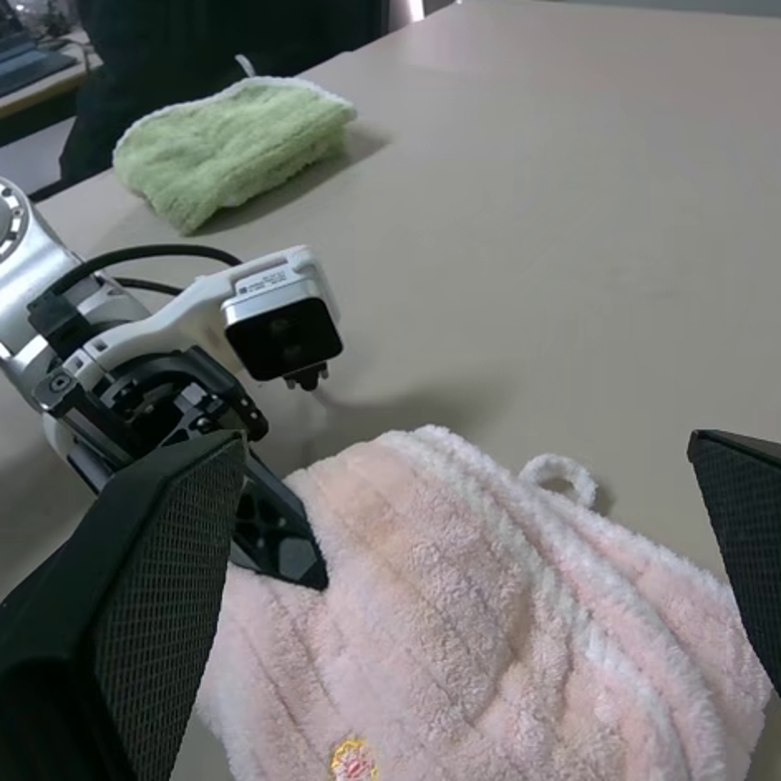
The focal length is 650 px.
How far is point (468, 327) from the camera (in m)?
0.344
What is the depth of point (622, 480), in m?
0.247
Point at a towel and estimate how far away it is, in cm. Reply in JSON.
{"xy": [196, 158], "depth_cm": 51.6}
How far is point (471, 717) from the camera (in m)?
0.148
